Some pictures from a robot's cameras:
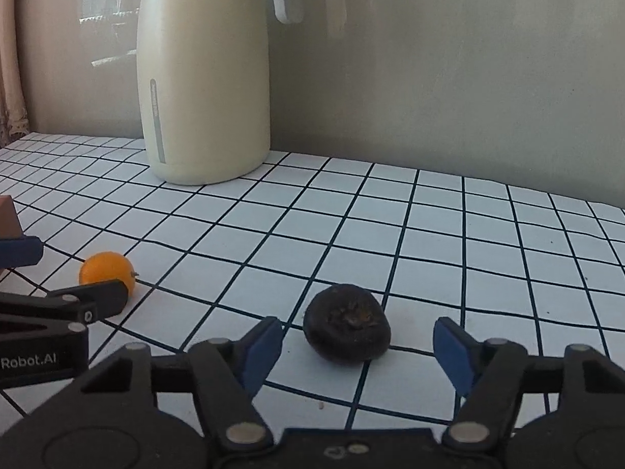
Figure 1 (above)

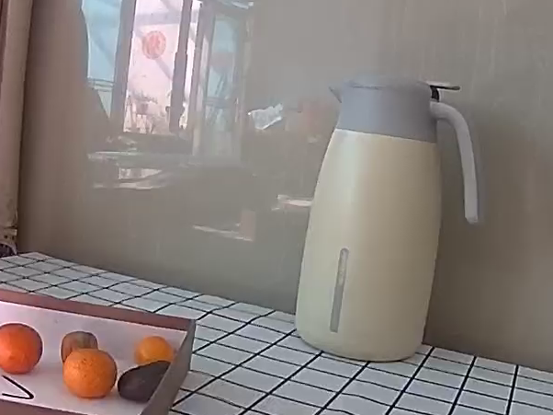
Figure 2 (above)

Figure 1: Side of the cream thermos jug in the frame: left.
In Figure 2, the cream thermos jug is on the right.
